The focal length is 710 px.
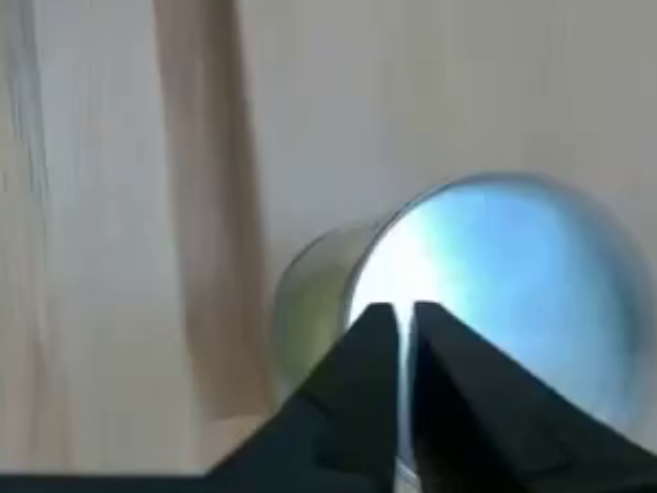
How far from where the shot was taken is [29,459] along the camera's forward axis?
10.10 inches

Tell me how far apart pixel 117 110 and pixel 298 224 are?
9.1 cm

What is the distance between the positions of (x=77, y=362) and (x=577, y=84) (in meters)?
0.219

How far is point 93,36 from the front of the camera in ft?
0.904

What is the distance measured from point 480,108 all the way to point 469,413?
8.27 inches

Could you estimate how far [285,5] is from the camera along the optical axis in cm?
24.9

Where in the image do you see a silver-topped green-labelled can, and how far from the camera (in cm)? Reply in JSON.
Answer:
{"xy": [504, 310], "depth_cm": 15.4}

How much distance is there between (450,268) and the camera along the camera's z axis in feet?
0.500

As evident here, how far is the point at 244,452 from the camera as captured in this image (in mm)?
63

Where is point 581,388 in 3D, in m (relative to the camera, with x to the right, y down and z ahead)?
(0.055, 0.031, 0.155)

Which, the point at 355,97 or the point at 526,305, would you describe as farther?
the point at 355,97

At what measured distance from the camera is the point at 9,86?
0.266m

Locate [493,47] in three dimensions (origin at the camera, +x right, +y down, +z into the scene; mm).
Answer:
(64, -77, 271)

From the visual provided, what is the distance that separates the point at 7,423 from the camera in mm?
255

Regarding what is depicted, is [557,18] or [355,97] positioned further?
[557,18]

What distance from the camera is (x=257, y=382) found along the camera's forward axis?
27.9 cm

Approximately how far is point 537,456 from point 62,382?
0.232 m
